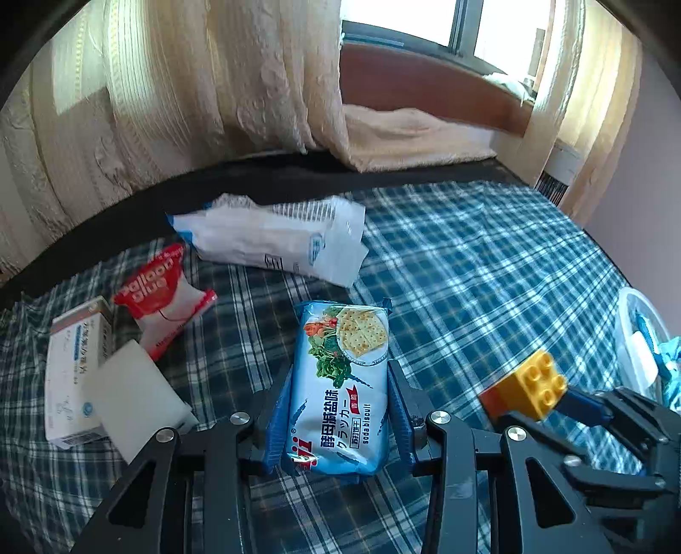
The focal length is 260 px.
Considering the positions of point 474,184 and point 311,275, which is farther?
point 474,184

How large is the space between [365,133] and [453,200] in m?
0.13

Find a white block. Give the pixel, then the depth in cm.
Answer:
(134, 396), 8.7 cm

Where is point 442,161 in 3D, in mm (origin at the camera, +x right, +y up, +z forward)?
(151, 207, 334)

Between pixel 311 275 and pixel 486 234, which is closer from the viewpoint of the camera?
pixel 311 275

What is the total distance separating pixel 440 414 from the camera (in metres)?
0.08

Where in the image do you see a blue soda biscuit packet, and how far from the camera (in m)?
(341, 384), 0.104 m

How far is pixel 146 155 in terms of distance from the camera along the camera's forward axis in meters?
0.20

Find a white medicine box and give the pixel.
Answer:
(74, 367)

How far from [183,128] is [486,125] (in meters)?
0.57

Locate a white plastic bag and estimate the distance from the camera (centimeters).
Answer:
[276, 239], 15.8 centimeters

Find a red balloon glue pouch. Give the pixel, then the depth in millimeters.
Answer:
(163,293), 136 millimeters

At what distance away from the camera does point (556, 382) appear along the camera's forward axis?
0.333 ft

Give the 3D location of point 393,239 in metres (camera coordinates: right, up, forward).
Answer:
(0.044, 0.051, 0.218)

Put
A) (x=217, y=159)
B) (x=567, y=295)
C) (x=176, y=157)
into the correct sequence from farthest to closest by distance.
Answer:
(x=217, y=159)
(x=176, y=157)
(x=567, y=295)

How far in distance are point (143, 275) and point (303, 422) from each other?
14.5 centimetres

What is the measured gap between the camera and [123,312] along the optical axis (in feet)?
0.49

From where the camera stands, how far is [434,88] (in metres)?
0.30

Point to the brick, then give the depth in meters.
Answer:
(525,385), 0.104 meters

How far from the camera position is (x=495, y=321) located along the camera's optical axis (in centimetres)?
17.3

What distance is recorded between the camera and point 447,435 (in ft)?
0.23

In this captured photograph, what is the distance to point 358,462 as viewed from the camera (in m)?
0.09

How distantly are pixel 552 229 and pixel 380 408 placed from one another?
1.197 ft
